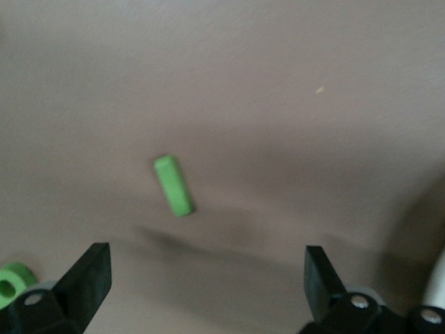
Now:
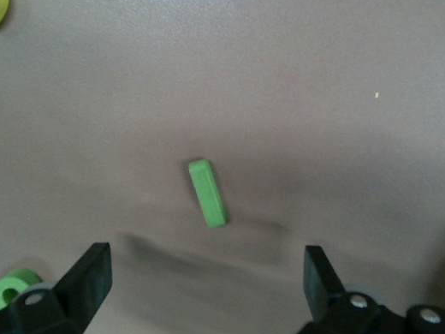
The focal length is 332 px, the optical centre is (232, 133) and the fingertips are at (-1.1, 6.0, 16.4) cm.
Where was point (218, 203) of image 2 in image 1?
[184, 194]
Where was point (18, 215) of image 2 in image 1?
[7, 213]
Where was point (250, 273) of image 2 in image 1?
[218, 256]
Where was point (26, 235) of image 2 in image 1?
[15, 232]
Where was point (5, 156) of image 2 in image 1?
out of view
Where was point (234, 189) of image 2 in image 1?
[199, 181]
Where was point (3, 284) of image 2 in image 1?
out of view
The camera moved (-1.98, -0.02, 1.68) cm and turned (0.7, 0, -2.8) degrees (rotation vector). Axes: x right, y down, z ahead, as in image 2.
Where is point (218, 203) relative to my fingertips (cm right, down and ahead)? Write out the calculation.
Same point in image 1: (184, 194)
Lens distortion: small
Corrected for the turn = (184, 194) rotated by (-0.7, 0, 2.8) degrees = (181, 196)
Parallax in x = 181 - 218 = -37 px
Pixels from centre = 181 - 232 = -51 px
Depth = (focal length × move right - pixels from centre × move ahead) / parallax = (332 × (-1.98) - (-51) × 1.68) / (-37) = (-657.36 - (-85.68)) / (-37) = -571.68 / (-37) = 15.5 cm
Right of the camera = (x - centre x) × depth / focal length = (218 - 232) × 15.5 / 332 = -0.7 cm
Down from the camera = (y - centre y) × depth / focal length = (203 - 133) × 15.5 / 332 = 3.3 cm
From the fingertips = (right, down, depth) - fingertips = (-0.7, 3.3, 15.5) - (-1.1, 6.0, 16.4) = (0.4, -2.7, -0.9) cm
Would the fingertips close on that exact spot? no
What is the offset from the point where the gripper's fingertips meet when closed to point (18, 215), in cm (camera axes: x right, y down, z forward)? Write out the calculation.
Same point in image 1: (7, 213)
Lens distortion: small, but the point shifts too little to triangulate reliably
Depth ≈ 16.7 cm
Right of the camera ≈ -10.9 cm
Down from the camera ≈ 4.2 cm
From the fingertips = (right, down, depth) - fingertips = (-10.9, 4.2, 16.7) - (-1.1, 6.0, 16.4) = (-9.8, -1.8, 0.3) cm
Would the fingertips close on that exact spot? no
